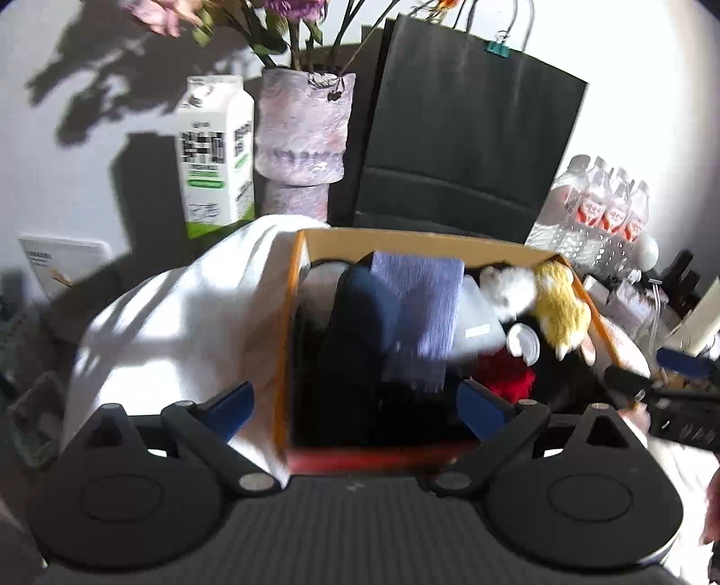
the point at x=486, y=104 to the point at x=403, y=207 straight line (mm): 179
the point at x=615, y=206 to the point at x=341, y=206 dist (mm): 497
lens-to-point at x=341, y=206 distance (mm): 463
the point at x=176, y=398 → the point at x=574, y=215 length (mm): 632
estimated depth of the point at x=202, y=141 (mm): 318
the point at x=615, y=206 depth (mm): 463
